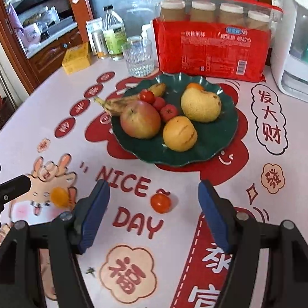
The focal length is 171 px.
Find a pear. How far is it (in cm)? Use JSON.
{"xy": [200, 105], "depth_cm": 26.8}
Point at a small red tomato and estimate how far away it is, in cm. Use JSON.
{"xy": [161, 202], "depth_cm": 21.2}
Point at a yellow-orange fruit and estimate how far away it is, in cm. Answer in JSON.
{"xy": [179, 133], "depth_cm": 24.1}
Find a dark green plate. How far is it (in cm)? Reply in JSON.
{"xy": [223, 138], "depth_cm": 26.5}
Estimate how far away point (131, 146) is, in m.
0.28
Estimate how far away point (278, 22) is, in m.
0.26
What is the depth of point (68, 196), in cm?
24.0
